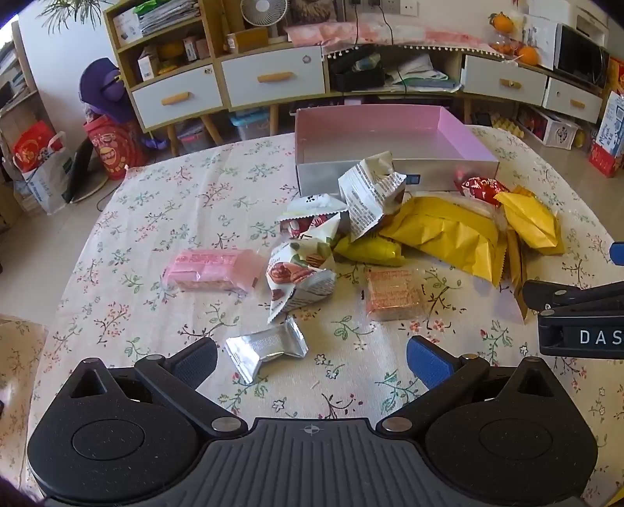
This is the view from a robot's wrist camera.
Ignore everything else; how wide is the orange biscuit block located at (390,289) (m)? 0.041 m
